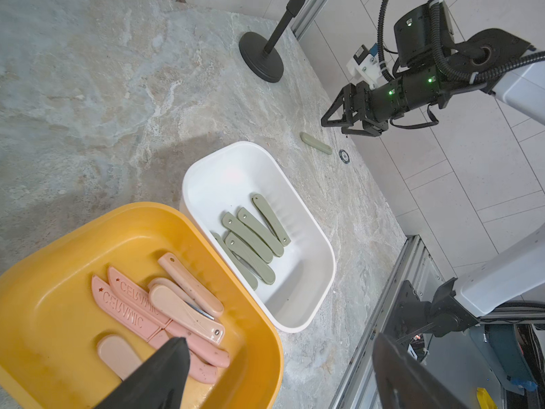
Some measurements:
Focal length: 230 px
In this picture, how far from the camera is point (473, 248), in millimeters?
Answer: ~615 millimeters.
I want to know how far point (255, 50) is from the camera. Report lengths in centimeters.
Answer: ~51.3 centimeters.
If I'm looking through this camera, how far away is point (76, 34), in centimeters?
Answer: ~32.0 centimeters.
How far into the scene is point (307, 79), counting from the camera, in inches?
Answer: ~24.7 inches.
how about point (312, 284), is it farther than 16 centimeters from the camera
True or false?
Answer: True.
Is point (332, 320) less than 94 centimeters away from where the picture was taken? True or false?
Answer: True.
